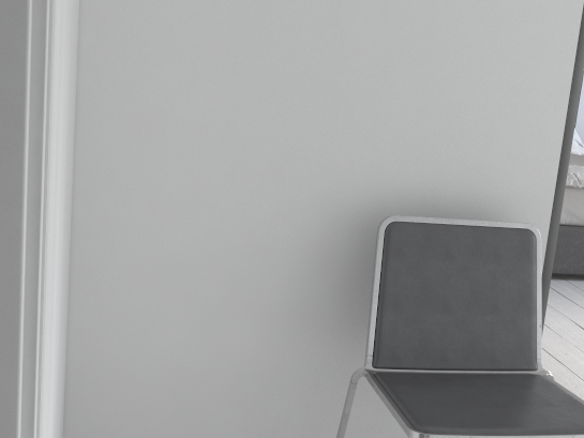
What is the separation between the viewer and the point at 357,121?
2.30 meters

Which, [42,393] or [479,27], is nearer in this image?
[42,393]

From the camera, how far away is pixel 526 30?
7.63 ft

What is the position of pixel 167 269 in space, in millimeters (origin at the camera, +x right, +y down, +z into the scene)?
(-294, 121, 2290)

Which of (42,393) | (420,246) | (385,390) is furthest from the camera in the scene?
(420,246)

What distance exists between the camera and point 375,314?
2.23 m

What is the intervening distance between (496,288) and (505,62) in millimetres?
559

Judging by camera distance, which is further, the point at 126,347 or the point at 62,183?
the point at 126,347

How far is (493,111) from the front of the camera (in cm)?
235

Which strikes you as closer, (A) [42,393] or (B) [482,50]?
(A) [42,393]

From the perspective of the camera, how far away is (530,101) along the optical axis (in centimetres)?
237

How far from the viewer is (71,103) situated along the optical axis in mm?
1913

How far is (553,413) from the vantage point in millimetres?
1991

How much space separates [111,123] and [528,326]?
1.10m

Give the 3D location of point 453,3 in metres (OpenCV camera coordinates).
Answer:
(0.39, -0.52, 2.28)

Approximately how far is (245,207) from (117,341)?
44cm

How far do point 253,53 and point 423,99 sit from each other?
16.9 inches

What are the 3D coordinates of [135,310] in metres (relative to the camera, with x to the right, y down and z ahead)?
(-0.37, 0.22, 2.30)

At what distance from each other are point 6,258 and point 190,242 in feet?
3.59

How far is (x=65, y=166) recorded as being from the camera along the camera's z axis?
5.85ft

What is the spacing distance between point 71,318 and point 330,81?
0.83m

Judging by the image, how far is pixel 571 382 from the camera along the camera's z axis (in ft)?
11.7

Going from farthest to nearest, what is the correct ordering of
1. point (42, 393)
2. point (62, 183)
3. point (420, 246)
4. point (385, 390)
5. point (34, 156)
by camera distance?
point (420, 246) → point (385, 390) → point (62, 183) → point (42, 393) → point (34, 156)
